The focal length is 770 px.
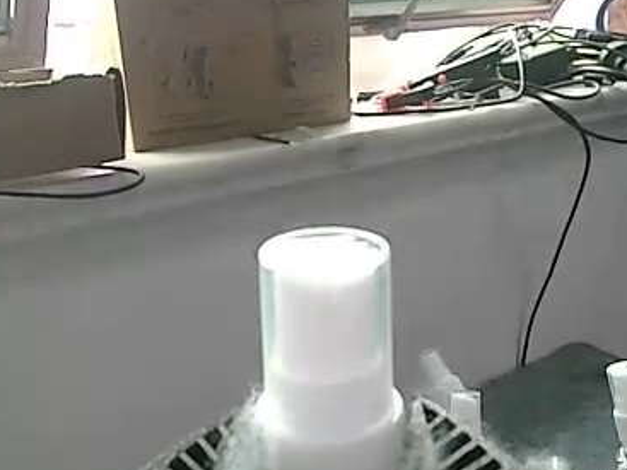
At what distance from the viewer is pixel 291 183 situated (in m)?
0.581

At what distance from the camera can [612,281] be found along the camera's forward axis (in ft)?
2.763

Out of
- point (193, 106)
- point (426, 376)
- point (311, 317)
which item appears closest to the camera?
point (311, 317)

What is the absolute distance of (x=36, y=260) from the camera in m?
0.474

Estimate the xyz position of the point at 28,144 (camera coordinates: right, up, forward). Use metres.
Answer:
(-0.166, 0.052, 0.455)

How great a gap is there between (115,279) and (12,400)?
0.099 metres

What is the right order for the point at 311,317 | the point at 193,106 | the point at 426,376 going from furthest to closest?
1. the point at 426,376
2. the point at 193,106
3. the point at 311,317

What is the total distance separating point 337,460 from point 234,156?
18.09 inches

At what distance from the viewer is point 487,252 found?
0.719 m

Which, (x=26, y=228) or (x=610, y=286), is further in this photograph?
(x=610, y=286)

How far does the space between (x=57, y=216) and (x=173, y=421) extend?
167 mm

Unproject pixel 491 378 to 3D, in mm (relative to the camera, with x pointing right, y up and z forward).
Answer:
(173, -140, 743)

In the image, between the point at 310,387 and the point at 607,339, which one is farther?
the point at 607,339

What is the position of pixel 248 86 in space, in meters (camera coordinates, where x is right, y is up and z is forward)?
(-0.049, 0.112, 0.596)

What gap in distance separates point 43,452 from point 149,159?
205mm

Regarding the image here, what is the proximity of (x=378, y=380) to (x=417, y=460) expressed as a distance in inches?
0.63

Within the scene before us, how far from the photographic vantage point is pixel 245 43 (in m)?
0.590

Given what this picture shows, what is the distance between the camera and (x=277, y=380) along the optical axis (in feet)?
0.339

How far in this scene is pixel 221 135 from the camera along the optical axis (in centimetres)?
58.8

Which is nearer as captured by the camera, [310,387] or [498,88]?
[310,387]

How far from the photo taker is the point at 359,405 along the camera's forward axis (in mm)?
104

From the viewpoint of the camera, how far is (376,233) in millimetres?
636

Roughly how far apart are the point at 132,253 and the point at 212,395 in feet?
0.404
